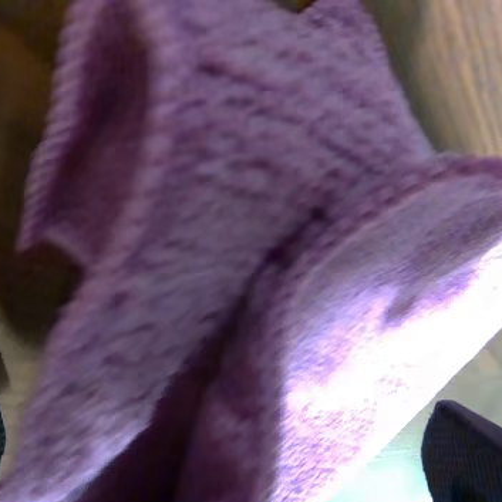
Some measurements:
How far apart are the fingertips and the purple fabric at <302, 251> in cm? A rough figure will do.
5
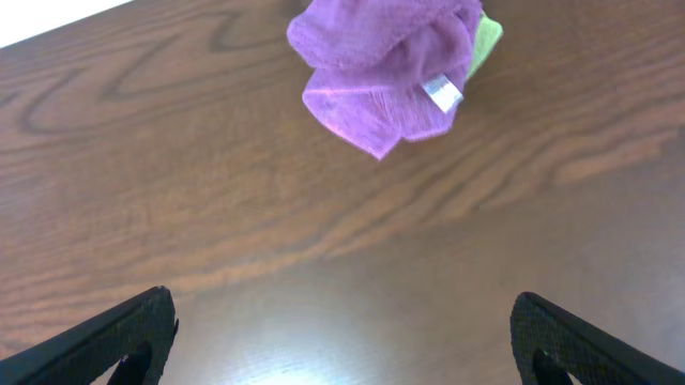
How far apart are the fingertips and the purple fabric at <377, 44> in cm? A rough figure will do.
26
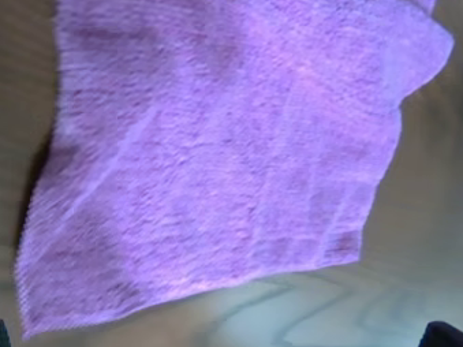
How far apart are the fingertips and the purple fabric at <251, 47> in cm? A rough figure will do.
18
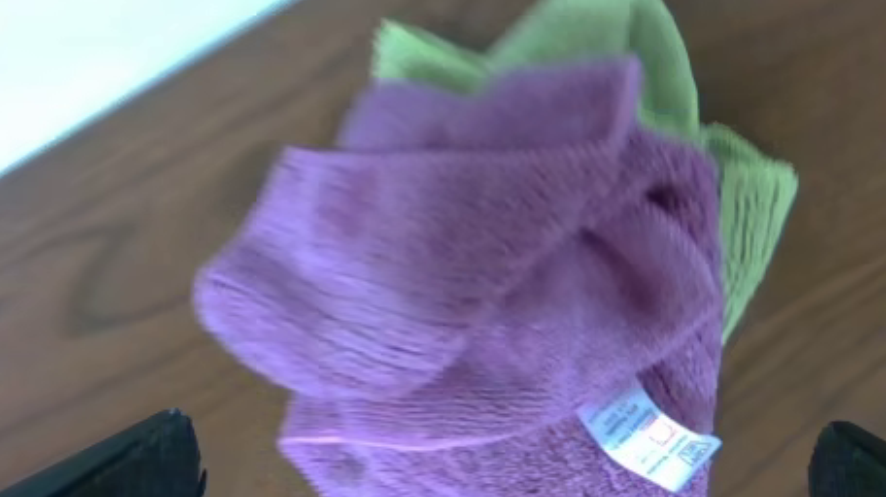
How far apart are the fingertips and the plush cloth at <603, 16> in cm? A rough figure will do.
17
